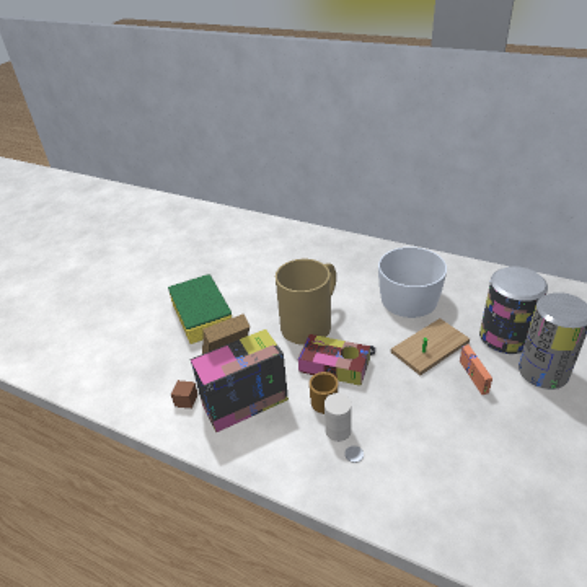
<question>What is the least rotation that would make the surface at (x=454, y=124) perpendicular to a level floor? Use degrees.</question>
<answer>about 0 deg</answer>
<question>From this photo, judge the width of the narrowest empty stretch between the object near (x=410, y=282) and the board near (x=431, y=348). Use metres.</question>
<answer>about 0.022 m</answer>
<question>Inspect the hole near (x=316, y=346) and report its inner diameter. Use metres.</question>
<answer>about 0.026 m</answer>
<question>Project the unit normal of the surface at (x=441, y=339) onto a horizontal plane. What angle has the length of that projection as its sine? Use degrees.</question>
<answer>about 0 deg</answer>
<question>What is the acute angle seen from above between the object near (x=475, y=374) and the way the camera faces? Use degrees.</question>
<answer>about 11 deg</answer>
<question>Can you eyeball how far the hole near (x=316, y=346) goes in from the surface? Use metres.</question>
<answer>about 0.003 m</answer>
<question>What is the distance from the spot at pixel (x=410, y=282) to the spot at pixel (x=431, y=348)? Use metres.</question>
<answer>about 0.163 m</answer>
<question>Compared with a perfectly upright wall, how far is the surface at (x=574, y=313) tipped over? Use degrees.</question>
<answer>about 89 deg</answer>
